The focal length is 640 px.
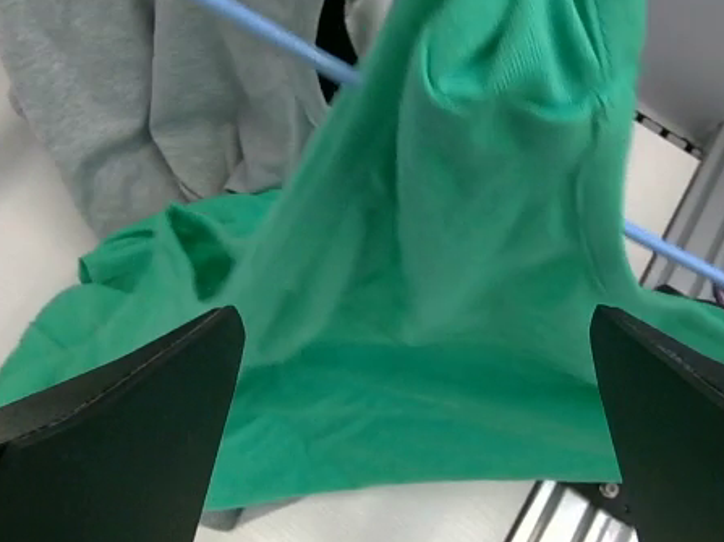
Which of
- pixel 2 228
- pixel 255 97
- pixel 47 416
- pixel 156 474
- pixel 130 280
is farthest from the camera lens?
pixel 2 228

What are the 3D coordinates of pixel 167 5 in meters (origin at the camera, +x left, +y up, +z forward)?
(0.109, 0.150, 0.362)

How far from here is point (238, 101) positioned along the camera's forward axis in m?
0.43

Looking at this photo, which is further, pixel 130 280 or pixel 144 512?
pixel 130 280

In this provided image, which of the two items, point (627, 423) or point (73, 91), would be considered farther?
point (73, 91)

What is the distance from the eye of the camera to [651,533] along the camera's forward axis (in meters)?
0.11

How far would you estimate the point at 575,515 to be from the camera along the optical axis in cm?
48.3

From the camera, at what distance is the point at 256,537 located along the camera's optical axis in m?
0.47

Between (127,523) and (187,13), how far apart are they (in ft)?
1.09

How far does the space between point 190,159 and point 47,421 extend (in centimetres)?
40.7

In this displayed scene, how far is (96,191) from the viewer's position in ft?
1.54

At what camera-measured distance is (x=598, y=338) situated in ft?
0.47

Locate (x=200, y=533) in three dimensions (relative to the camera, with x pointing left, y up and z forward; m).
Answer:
(0.115, -0.187, 0.471)

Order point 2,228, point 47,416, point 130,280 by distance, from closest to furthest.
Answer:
point 47,416, point 130,280, point 2,228

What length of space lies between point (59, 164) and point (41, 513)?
414mm

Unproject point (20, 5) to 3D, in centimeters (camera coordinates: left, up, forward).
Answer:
(20.1, 15.7, 38.7)

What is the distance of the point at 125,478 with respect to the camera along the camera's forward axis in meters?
0.10

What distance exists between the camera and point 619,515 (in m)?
0.48

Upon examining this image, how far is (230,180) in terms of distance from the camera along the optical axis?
18.31 inches

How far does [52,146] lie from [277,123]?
152mm

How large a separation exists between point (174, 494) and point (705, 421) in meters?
0.09

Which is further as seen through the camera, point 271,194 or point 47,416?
point 271,194

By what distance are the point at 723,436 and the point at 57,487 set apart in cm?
8.6
